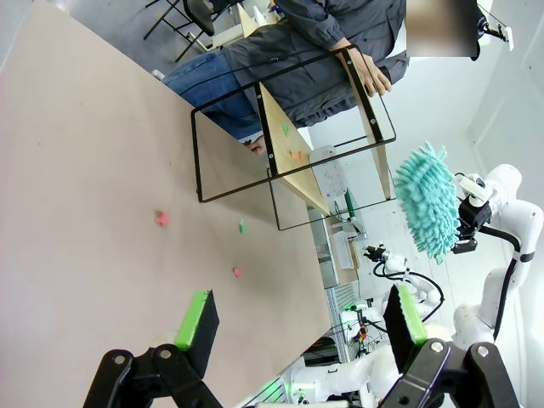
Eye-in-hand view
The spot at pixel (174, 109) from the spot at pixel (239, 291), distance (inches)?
About 15.1 in apart.
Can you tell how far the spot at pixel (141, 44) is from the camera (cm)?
I'd say 175.5 cm.
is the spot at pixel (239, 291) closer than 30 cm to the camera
No
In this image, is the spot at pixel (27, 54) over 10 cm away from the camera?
Yes
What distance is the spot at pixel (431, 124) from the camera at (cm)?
About 301.5 cm.
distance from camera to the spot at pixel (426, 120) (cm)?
Roughly 293.6 cm from the viewpoint.
